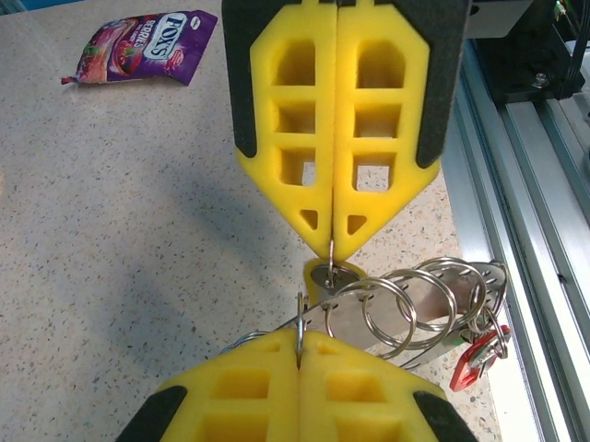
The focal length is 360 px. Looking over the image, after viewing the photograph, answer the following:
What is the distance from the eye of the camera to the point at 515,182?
0.267m

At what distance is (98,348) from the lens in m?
0.258

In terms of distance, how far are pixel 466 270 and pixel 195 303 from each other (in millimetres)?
198

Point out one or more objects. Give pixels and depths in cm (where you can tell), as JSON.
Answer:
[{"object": "keyring", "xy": [343, 321]}, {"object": "red key", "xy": [468, 361], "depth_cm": 14.1}, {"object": "yellow-headed key", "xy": [316, 277], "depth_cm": 11.3}]

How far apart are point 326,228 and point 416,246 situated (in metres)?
0.179

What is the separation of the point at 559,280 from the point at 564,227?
39 mm

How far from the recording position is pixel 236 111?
3.41 inches

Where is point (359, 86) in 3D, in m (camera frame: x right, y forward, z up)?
(0.015, 0.084, 0.031)

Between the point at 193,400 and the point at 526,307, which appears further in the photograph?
the point at 526,307

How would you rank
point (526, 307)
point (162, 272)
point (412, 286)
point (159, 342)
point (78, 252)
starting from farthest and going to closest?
point (78, 252) > point (162, 272) > point (159, 342) > point (526, 307) > point (412, 286)

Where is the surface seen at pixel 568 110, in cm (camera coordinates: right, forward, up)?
(22.5, 29.2, 9.0)

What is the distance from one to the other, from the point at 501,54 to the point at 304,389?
37.2 cm

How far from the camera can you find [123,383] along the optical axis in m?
0.242

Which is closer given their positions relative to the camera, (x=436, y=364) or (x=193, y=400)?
(x=193, y=400)

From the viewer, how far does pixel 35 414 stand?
0.792 feet

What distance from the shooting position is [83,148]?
383 millimetres

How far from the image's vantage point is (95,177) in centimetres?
35.5

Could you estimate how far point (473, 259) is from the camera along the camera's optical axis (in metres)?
0.247
